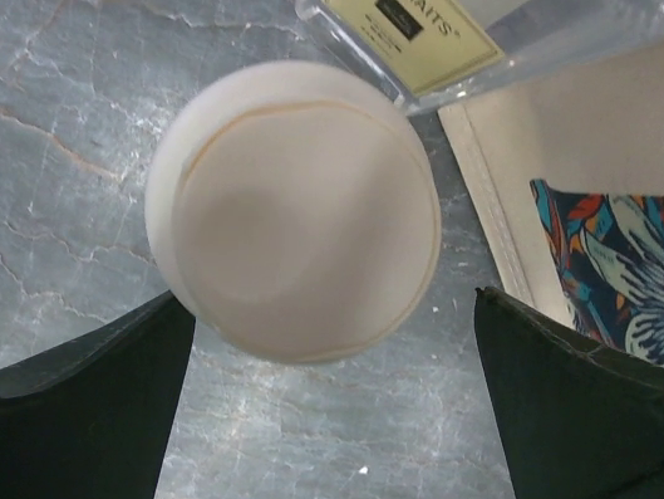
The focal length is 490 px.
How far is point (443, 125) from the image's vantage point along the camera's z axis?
23.4 cm

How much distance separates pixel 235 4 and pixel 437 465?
256mm

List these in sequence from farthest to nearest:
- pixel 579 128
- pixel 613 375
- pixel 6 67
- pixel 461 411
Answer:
pixel 461 411 → pixel 6 67 → pixel 579 128 → pixel 613 375

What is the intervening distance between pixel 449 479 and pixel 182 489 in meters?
0.145

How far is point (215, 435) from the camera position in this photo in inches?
9.88

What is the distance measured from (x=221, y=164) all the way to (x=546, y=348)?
0.241 feet

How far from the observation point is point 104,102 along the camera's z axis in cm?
21.7

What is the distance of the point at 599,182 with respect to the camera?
165 mm

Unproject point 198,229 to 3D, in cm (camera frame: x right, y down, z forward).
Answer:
(-2.2, -0.3, 8.2)

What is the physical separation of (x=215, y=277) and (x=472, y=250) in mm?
191

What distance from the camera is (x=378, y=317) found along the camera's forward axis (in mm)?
88

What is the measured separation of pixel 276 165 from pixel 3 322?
0.210 meters

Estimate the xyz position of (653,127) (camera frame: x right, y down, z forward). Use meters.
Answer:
(0.092, -0.035, 0.138)

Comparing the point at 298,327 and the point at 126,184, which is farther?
the point at 126,184

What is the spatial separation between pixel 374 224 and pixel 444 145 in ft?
0.550

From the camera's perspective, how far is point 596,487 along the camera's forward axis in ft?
0.266

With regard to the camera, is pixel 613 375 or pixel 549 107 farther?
pixel 549 107

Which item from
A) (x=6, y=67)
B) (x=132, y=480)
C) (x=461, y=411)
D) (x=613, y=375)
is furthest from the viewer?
(x=461, y=411)

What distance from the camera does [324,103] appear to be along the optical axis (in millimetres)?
82

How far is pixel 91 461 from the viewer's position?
88 millimetres

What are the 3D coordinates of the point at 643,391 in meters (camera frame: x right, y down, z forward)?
(0.048, 0.022, 0.074)

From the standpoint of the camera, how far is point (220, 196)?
0.081m

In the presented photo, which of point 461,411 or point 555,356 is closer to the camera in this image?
point 555,356
